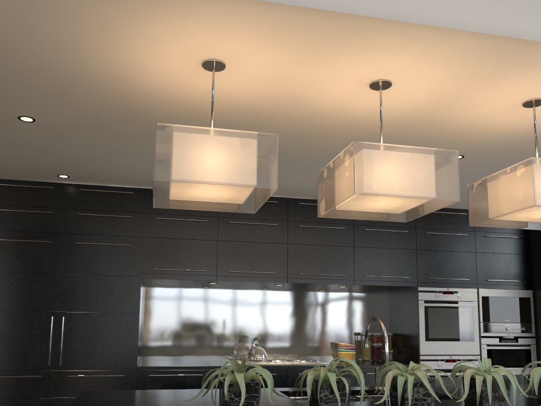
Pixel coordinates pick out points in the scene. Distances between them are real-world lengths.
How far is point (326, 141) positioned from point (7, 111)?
6.88 ft

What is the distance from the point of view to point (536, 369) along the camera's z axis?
239cm

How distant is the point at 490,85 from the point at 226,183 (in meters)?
1.60

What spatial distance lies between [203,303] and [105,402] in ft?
10.4

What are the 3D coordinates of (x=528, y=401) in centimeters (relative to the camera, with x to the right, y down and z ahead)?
(132, 102, 252)

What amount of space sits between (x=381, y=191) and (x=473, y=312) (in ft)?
12.1

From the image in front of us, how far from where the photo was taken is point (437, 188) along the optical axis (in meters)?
2.44

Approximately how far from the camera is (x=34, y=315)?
447cm

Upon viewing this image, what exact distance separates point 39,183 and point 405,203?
11.7 feet

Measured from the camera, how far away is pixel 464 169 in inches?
168

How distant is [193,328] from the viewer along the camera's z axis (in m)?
5.40

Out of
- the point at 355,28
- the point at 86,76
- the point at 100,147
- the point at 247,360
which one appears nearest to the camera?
the point at 355,28

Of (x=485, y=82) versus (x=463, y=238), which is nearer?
(x=485, y=82)

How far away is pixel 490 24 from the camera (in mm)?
2352

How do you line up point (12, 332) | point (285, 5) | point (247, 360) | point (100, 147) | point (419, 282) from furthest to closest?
1. point (419, 282)
2. point (247, 360)
3. point (12, 332)
4. point (100, 147)
5. point (285, 5)

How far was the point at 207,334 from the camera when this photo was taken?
17.8 feet

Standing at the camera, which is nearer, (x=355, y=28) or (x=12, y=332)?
(x=355, y=28)

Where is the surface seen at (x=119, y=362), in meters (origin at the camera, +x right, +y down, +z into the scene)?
(-1.39, 1.46, 4.53)

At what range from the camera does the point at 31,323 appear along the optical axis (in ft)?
14.6

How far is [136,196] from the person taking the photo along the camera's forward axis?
16.1 ft

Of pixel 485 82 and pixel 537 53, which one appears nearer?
pixel 537 53

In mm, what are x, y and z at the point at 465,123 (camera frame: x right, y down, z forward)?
(1252, -506, 3331)

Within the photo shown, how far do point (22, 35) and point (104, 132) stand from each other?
1189 mm
